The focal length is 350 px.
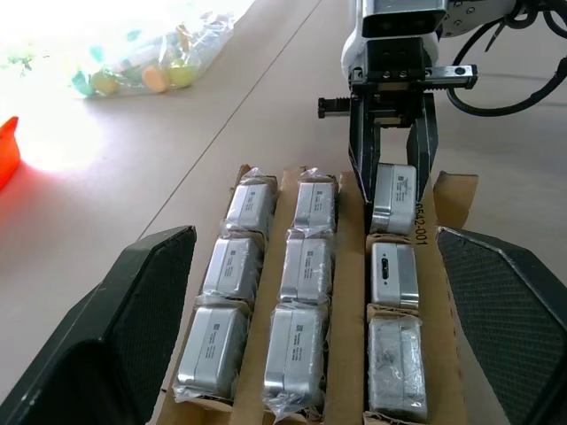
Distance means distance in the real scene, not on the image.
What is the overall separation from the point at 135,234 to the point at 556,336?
29.2 centimetres

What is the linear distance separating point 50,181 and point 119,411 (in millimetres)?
380

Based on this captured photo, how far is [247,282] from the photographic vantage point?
20.0cm

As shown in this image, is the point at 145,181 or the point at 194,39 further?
the point at 194,39

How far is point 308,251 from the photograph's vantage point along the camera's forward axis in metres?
0.199

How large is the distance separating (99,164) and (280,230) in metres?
0.253

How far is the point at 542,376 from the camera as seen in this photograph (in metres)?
0.061

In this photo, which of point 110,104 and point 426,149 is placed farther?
point 110,104

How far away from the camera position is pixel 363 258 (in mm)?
204

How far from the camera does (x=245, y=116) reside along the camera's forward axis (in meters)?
0.390

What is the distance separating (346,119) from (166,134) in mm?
199

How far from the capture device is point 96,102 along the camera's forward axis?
0.473 m

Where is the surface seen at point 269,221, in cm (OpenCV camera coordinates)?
(-0.9, 0.4, 23.5)

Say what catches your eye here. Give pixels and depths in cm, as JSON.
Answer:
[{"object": "cardboard divider tray", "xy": [427, 231], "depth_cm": 20.9}]

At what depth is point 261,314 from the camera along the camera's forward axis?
0.193 m

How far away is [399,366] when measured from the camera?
0.496 ft

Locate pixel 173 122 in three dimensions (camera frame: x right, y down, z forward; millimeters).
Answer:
(-128, -108, 407)

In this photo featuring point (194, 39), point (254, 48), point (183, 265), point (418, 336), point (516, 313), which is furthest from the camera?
point (254, 48)
